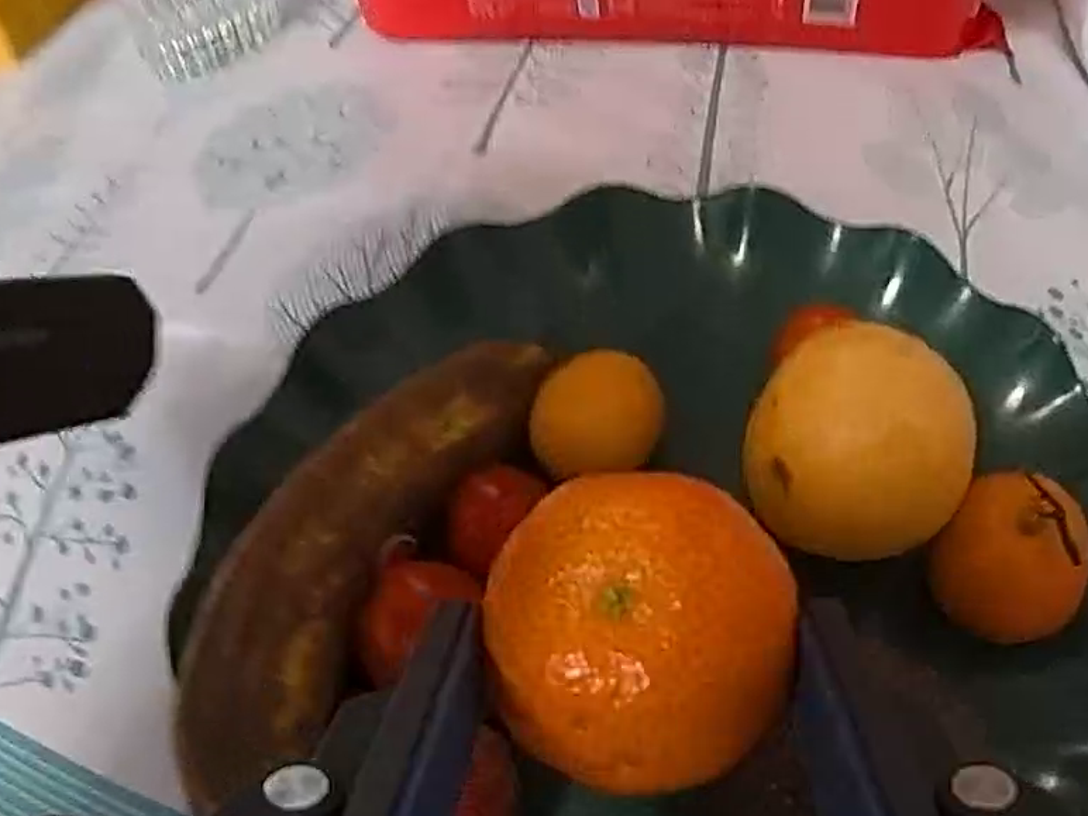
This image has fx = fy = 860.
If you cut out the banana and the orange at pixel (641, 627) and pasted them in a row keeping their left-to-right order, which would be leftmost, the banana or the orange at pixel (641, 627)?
The banana
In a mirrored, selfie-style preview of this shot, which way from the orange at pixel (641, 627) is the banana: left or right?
Right
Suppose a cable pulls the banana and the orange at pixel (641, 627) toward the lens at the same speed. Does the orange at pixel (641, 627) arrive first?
Yes
